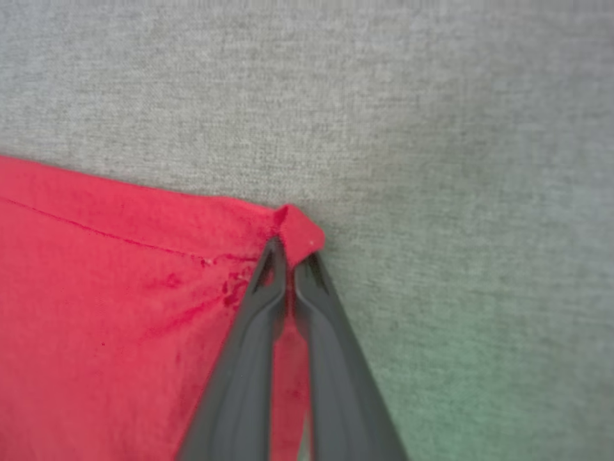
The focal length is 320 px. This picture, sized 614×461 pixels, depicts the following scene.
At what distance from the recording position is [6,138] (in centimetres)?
11.2

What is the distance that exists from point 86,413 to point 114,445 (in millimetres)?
15

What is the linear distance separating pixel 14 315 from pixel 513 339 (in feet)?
0.547

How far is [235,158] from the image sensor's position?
0.319 feet

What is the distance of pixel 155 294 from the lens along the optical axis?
0.099 meters

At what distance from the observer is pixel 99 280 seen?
102 millimetres

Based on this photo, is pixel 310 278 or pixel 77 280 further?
pixel 77 280

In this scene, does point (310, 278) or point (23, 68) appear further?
point (23, 68)

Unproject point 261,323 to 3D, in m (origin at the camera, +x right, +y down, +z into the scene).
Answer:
(-0.010, 0.021, 0.071)

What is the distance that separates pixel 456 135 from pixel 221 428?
0.089 m

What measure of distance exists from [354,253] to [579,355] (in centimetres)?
6.5

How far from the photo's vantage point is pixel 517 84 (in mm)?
86

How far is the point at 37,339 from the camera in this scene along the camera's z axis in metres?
0.106

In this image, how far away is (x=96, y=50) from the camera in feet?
0.345

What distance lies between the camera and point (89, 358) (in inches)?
4.07

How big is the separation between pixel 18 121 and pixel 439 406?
0.177m

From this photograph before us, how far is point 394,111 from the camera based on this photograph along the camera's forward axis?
0.090 m

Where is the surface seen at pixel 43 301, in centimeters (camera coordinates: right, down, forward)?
(-9.5, 2.6, 10.5)

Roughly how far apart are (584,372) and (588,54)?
0.279ft

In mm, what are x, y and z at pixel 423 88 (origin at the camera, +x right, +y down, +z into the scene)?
(33, -40, 89)
